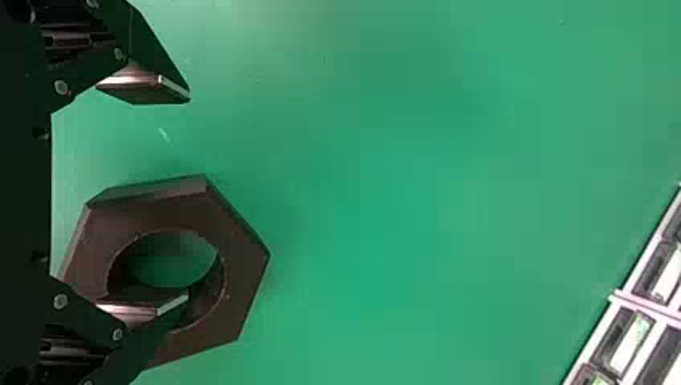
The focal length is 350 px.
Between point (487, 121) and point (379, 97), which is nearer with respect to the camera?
point (379, 97)

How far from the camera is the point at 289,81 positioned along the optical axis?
21.8 centimetres

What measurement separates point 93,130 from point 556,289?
42.1cm

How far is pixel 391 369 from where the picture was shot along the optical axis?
28.7cm

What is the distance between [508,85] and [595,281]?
25.8 cm

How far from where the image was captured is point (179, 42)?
0.193m

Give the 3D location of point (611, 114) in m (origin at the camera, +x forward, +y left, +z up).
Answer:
(0.347, -0.272, 0.082)

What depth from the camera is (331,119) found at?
0.233m

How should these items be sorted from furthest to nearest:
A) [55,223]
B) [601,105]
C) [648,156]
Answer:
[648,156] → [601,105] → [55,223]

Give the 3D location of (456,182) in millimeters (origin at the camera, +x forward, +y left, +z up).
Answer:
(283, -94, 11)

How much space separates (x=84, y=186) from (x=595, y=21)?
0.424 m

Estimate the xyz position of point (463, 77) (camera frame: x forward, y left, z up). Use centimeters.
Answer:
(26.8, -9.4, 9.2)

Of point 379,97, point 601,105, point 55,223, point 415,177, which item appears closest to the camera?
point 55,223

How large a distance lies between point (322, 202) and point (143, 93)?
131mm

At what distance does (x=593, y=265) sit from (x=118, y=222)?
0.445 m

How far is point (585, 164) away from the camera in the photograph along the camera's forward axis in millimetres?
345

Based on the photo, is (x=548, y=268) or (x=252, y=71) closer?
(x=252, y=71)

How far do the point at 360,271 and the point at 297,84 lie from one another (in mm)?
140

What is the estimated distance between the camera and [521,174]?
1.019 ft

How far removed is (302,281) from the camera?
243 mm

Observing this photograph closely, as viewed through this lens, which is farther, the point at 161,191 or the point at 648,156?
the point at 648,156

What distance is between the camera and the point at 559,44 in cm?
30.3

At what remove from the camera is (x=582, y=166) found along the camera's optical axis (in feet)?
1.124
